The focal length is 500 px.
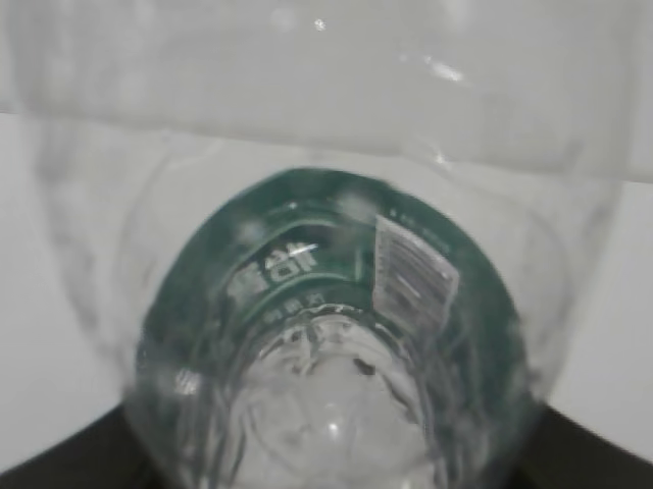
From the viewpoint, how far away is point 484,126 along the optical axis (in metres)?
0.486

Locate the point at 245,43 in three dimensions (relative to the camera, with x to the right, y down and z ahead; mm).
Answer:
(-78, -172, 471)

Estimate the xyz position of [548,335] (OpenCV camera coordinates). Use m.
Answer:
(0.153, 0.076, 0.351)

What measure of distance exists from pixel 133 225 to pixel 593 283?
378 millimetres

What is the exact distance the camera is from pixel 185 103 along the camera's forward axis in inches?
20.77

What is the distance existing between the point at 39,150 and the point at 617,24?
0.549m

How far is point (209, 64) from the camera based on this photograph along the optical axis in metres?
0.493

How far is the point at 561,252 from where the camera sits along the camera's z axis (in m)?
0.413

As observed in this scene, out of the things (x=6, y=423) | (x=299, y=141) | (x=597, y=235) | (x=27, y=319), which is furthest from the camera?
(x=299, y=141)

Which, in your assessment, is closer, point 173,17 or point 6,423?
point 6,423

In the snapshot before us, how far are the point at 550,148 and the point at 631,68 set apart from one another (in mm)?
94

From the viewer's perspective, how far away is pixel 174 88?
0.517 m

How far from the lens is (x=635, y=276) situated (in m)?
0.392

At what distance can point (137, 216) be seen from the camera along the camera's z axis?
44.5cm

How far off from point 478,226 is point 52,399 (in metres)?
0.343

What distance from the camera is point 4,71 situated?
1.774ft

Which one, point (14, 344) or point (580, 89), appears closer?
point (14, 344)

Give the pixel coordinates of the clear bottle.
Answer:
(337,306)
